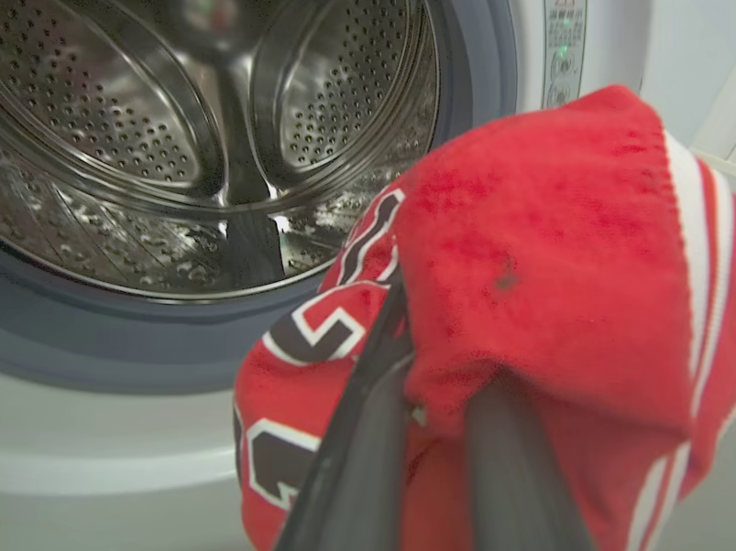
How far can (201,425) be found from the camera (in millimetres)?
370

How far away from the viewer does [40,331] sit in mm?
286

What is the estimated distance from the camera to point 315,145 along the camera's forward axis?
2.156 ft

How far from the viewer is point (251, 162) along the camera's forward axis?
2.139ft

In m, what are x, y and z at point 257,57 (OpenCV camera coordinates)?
(-0.133, -0.265, 0.563)

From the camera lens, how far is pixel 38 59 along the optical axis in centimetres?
52.4

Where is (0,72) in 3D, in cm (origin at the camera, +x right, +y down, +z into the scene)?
(-38.7, -21.6, 52.1)

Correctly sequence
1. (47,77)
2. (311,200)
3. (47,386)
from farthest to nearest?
1. (311,200)
2. (47,77)
3. (47,386)

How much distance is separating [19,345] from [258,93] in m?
0.413

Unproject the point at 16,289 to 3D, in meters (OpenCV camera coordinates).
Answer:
(-0.201, 0.008, 0.294)

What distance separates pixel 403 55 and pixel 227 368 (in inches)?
18.59

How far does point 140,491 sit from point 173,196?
1.309 ft

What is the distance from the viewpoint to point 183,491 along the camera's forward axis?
0.386m

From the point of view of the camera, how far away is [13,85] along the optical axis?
0.531 metres

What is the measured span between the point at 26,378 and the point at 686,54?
44.0cm

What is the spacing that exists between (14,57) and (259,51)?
24.8 centimetres

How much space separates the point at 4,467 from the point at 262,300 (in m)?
0.188

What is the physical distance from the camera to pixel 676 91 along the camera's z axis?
253 millimetres

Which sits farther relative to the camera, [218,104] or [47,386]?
[218,104]

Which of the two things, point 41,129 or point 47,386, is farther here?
point 41,129

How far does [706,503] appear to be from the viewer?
2.038 ft

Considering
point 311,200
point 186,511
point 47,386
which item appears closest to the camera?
point 47,386

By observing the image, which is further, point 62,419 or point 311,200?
point 311,200
